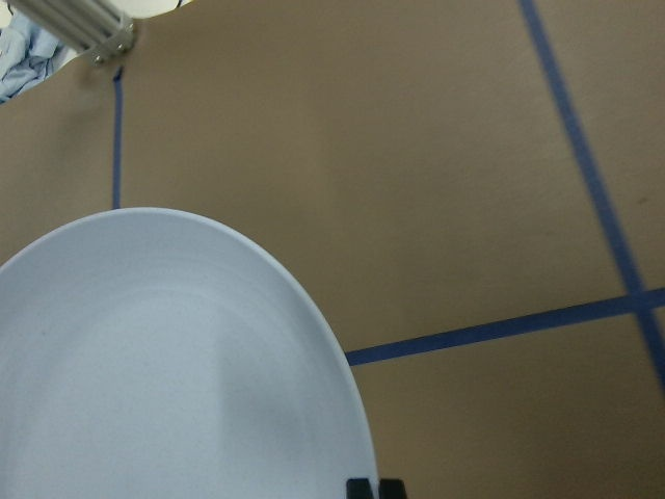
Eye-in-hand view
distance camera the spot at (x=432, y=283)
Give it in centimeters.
~31.9 centimeters.
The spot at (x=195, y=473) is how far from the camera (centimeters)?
~18.3 centimeters.
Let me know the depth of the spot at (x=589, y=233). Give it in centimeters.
~28.9 centimeters.
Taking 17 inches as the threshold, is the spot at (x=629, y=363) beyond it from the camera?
No.
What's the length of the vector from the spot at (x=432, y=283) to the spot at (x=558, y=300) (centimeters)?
~7.6 centimeters.
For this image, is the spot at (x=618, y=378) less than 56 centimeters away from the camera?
Yes.
